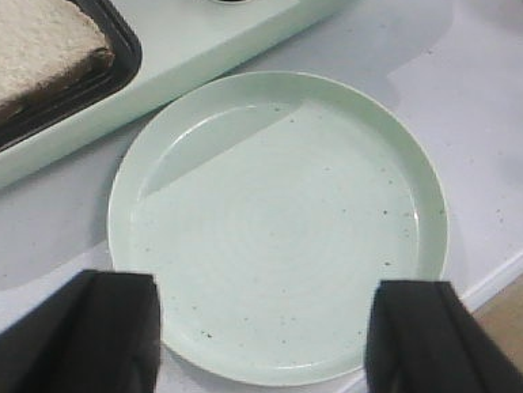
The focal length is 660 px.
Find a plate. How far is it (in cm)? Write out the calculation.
Position in the image: (272, 195)
Edge pixels: (167, 344), (377, 104)
Apparent size = √((377 − 167)² + (344 − 104)²) = 319 px
True size ≈ 18.2 cm
Depth = focal length × true size ÷ apparent size = 660 × 18.2 ÷ 319 = 37.7 cm
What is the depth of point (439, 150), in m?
0.41
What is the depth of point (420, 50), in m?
0.44
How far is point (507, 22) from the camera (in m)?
0.46
